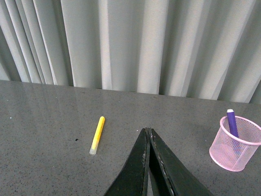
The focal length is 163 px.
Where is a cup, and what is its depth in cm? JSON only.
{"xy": [235, 143], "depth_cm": 33.2}
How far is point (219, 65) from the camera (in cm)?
57.1
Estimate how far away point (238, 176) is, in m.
0.357
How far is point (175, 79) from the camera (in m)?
0.615
